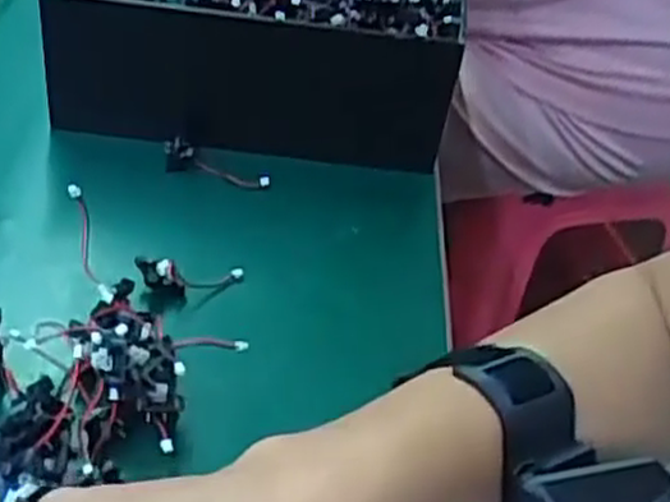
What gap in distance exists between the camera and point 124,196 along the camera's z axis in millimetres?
501

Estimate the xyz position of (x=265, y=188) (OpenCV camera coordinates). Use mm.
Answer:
(-41, -35, 515)

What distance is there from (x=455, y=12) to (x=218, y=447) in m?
0.331

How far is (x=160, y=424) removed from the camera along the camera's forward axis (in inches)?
14.52

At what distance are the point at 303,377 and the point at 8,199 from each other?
0.190 m

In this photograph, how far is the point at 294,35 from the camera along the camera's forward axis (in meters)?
0.498

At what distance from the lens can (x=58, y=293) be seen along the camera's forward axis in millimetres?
443

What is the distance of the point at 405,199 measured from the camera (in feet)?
1.748

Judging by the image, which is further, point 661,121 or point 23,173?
point 661,121

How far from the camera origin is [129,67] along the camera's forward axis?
51.6 centimetres

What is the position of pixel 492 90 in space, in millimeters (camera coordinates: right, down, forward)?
(157, -162, 961)

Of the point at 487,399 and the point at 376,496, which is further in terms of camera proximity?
the point at 487,399

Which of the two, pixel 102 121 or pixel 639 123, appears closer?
pixel 102 121

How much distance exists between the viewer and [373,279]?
481mm

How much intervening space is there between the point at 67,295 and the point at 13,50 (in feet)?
0.667

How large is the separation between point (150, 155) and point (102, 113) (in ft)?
0.134

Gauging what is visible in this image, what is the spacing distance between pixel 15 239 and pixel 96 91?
11.4 cm

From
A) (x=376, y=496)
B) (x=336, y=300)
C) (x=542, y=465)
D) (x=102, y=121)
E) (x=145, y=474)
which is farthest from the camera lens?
(x=102, y=121)

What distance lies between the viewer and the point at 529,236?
1078 millimetres

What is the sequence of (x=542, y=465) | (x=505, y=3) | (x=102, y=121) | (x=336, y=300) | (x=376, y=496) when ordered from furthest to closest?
(x=505, y=3) → (x=102, y=121) → (x=336, y=300) → (x=542, y=465) → (x=376, y=496)

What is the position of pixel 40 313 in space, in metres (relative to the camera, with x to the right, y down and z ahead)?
(-0.148, 0.032, 0.442)

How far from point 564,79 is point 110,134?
1.796 feet

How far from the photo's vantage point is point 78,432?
1.168ft
